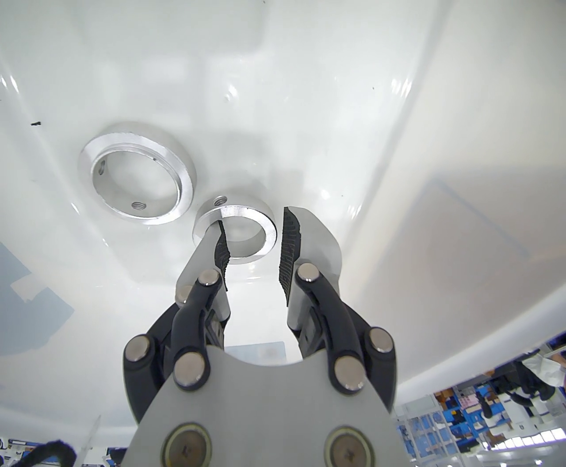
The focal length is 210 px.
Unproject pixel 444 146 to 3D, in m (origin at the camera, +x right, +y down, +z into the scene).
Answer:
(0.104, -0.049, 0.120)

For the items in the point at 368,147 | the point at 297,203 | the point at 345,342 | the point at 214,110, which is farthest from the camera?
the point at 297,203

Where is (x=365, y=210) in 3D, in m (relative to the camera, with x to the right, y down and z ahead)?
(0.066, -0.012, 0.147)

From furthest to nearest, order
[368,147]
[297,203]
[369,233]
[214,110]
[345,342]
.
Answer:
[369,233]
[297,203]
[368,147]
[214,110]
[345,342]

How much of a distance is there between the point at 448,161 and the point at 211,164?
0.482 ft

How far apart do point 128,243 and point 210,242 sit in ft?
0.237

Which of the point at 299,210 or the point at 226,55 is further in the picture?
the point at 299,210

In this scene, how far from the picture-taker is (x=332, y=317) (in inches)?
2.79

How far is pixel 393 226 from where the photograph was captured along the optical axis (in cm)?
16.1

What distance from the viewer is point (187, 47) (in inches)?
3.05

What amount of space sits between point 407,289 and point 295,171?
132 millimetres

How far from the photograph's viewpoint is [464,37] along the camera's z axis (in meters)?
0.083

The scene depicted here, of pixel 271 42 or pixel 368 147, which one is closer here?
pixel 271 42

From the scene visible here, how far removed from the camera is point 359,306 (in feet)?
0.785

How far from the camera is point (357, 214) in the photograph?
14.8 centimetres

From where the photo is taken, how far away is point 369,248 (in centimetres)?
17.6

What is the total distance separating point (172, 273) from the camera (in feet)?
0.556

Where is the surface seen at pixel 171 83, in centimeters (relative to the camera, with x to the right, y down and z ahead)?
(-4.1, -5.9, 8.5)

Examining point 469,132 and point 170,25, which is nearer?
point 170,25

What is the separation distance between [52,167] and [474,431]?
5.324 meters

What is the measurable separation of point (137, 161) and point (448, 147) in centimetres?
17.7

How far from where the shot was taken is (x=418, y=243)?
0.150 metres
